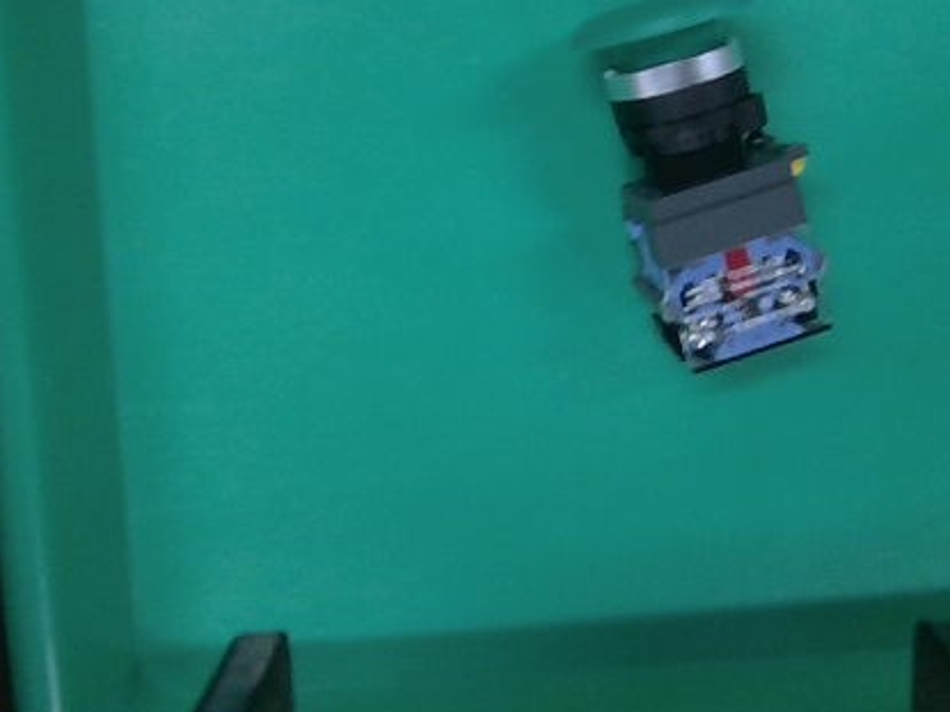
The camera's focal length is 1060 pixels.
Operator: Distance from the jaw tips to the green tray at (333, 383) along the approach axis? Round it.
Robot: 0.09 m
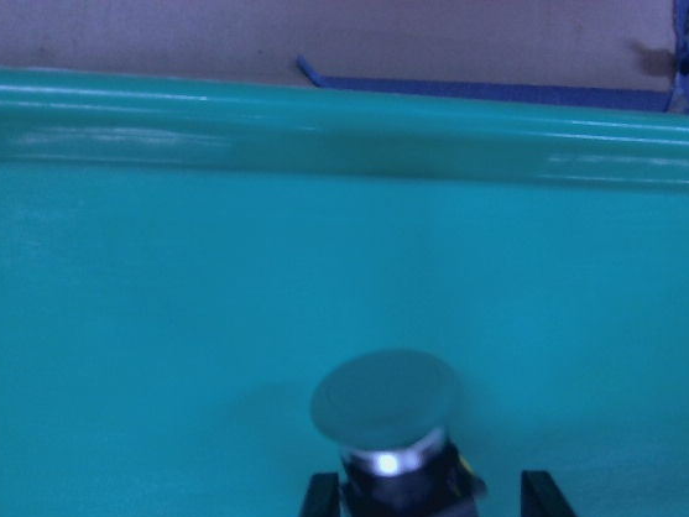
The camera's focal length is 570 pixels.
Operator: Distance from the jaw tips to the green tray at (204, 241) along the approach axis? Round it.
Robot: 0.03 m
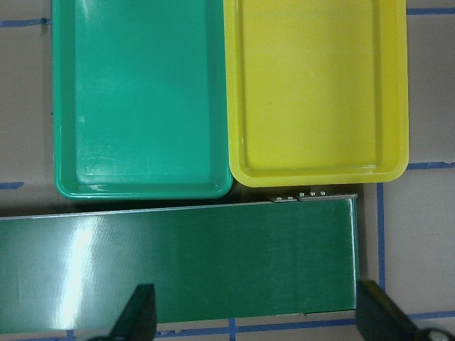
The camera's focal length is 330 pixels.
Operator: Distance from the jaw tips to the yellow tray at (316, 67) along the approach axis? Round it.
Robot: 0.36 m
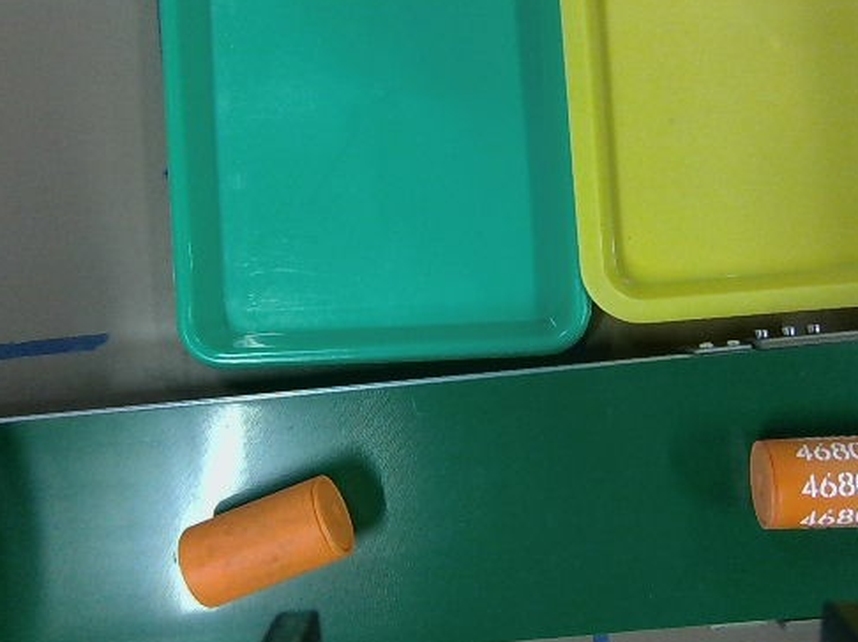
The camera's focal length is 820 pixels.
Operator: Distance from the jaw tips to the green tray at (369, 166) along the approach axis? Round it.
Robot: 0.37 m
